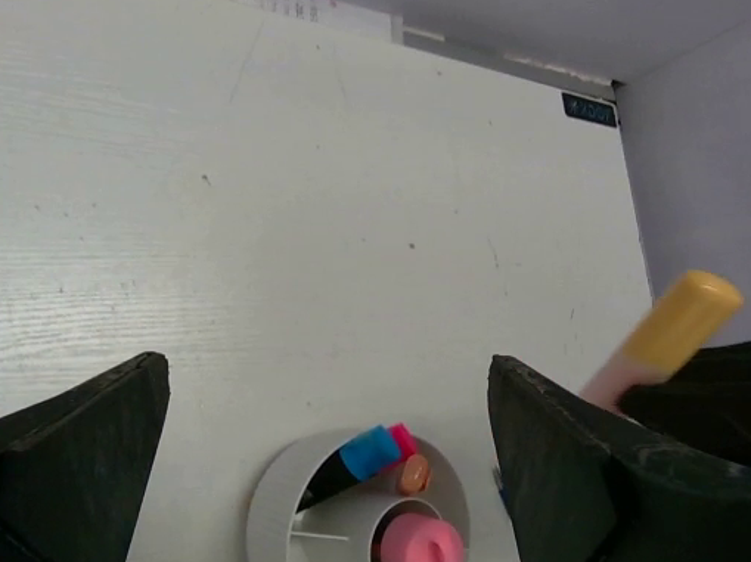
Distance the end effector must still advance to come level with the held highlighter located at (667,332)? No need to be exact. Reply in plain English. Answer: For the fingertips to be even with the held highlighter located at (667,332), the arm must advance 5 centimetres.
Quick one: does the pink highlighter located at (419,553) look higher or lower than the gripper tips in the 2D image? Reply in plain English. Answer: In the 2D image, the pink highlighter located at (419,553) appears lower than the gripper tips.
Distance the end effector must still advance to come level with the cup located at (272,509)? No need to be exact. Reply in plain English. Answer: For the fingertips to be even with the cup located at (272,509), the arm must advance 5 centimetres.
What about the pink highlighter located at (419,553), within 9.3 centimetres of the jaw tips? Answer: No
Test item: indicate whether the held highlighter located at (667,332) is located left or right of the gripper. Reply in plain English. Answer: With the gripper as reference, the held highlighter located at (667,332) sits to the right.
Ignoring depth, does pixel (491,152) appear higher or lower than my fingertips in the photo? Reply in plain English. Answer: In the photo, pixel (491,152) appears higher than the fingertips.
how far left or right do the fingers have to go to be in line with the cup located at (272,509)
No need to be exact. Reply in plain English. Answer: The sideways correction needed to align the end effector with the cup located at (272,509) is 4 centimetres left.
